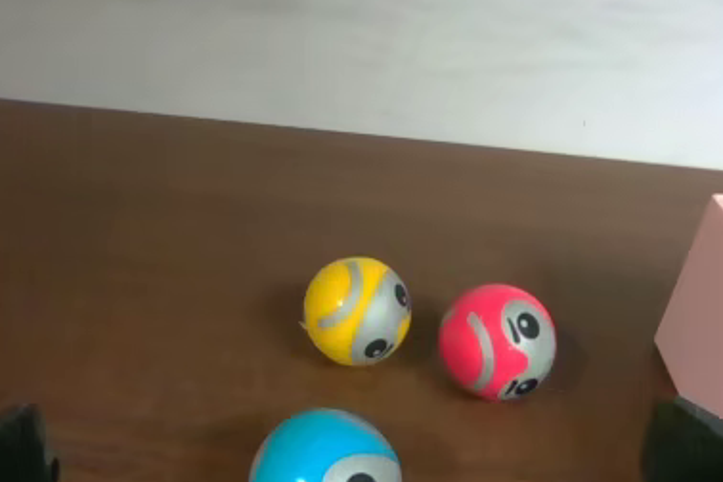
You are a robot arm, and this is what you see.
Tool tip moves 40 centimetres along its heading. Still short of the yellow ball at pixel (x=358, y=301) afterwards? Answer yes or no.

No.

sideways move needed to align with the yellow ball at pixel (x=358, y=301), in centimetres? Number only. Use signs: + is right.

+0.2

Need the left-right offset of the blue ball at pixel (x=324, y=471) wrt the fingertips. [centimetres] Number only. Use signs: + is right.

-1.0

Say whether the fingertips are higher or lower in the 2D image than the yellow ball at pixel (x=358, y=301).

Lower.

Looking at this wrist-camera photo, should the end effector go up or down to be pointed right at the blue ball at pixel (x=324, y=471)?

down

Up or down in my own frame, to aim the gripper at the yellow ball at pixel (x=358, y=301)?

down

